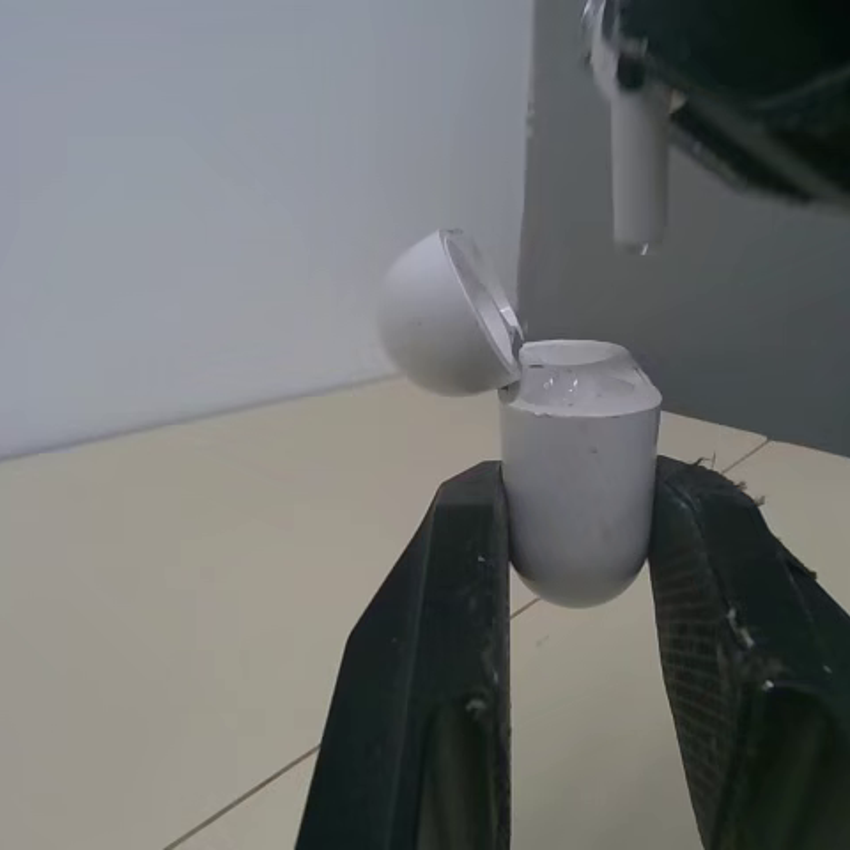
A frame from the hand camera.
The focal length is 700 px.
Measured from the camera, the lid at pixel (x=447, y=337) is 8.0 centimeters away.
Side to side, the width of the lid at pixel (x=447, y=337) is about 1.6 centimeters.
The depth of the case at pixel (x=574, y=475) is 8.1 centimeters.
